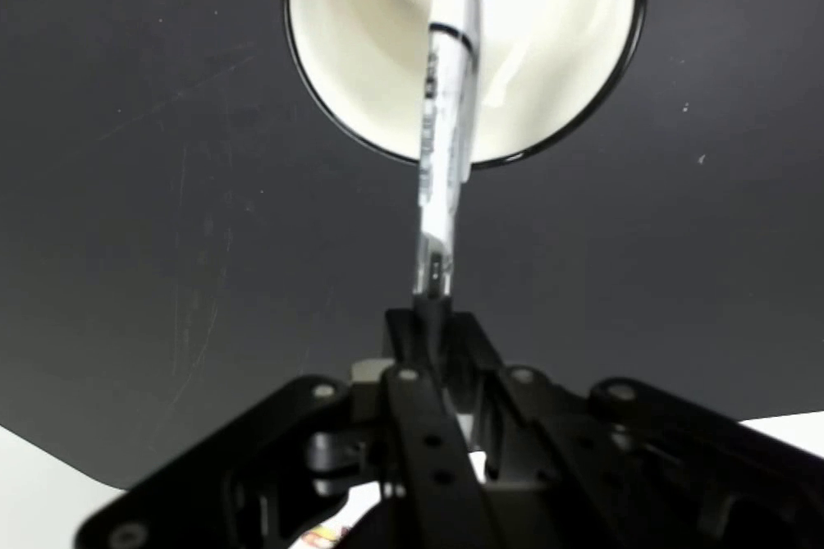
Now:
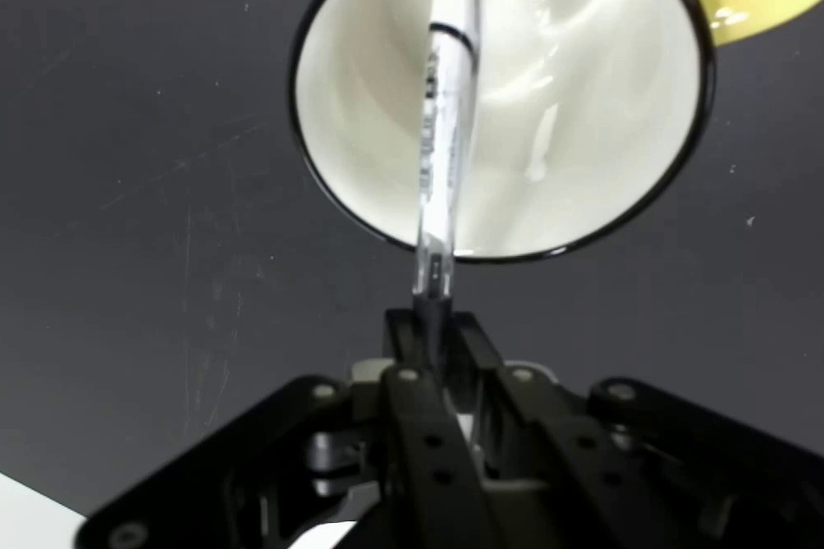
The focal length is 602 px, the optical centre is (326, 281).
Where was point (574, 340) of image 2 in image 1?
[542, 279]
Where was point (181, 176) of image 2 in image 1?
[178, 107]
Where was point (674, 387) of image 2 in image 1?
[632, 328]
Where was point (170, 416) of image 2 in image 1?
[158, 358]
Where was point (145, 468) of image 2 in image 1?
[132, 414]
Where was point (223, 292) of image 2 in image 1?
[214, 227]
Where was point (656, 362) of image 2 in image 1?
[616, 302]
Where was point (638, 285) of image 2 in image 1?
[600, 224]
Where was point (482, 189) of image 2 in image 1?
hidden
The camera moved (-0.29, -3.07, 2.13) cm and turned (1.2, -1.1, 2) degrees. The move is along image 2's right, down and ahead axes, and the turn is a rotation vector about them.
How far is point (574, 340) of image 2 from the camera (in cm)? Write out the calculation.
In image 1: (542, 279)
Lens distortion: small
With the camera's turn undone = (542, 279) rotated by (-1.2, 1.1, -2) degrees = (555, 284)
Disparity in y = 284 - 340 = -56 px
Pixels from centre = 284 - 281 = 3 px
Depth = (focal length * move down - pixels from centre * move ahead) / disparity = (602 * (-3.07) - 3 * 2.13) / (-56) = (-1848.14 - 6.39) / (-56) = -1854.53 / (-56) = 33.1 cm
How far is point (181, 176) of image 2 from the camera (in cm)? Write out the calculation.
In image 1: (178, 107)
Lens distortion: small
With the camera's turn undone = (178, 107) rotated by (-1.2, 1.1, -2) degrees = (185, 126)
Disparity in y = 126 - 176 = -50 px
Pixels from centre = 126 - 281 = -155 px
Depth = (focal length * move down - pixels from centre * move ahead) / disparity = (602 * (-3.07) - (-155) * 2.13) / (-50) = (-1848.14 - (-330.15)) / (-50) = -1517.99 / (-50) = 30.4 cm
